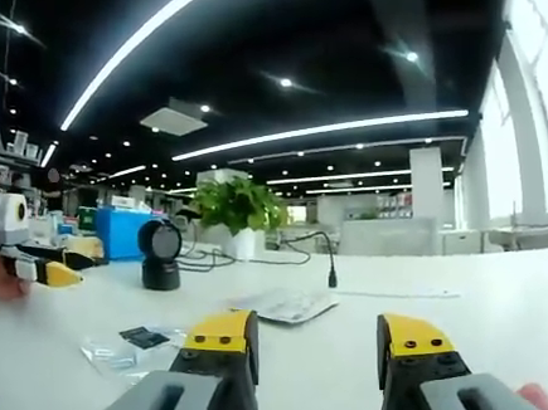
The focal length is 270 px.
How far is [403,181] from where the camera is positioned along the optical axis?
15.856 ft

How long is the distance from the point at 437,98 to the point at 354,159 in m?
2.366

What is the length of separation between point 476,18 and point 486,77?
1.095 meters

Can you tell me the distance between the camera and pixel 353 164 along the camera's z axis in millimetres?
5321

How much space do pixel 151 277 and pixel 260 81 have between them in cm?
336.1

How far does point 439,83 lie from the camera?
276.0 centimetres

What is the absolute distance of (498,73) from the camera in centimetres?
198.9

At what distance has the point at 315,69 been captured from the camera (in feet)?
9.807

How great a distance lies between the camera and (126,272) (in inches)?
23.08

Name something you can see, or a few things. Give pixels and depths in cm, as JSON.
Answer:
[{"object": "desk", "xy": [515, 342], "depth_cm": 16.2}]

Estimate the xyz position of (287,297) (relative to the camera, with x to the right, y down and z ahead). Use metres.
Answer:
(0.018, 0.151, 0.420)

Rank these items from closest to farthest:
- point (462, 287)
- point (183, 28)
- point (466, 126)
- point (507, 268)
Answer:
point (462, 287), point (507, 268), point (183, 28), point (466, 126)

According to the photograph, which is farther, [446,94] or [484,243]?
[446,94]

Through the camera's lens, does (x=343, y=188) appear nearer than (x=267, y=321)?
No

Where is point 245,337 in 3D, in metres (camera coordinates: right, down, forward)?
(-0.012, 0.048, 0.088)

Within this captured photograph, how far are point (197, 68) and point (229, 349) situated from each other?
3652 mm

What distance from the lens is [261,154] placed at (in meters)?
5.442

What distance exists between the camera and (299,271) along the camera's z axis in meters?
0.748
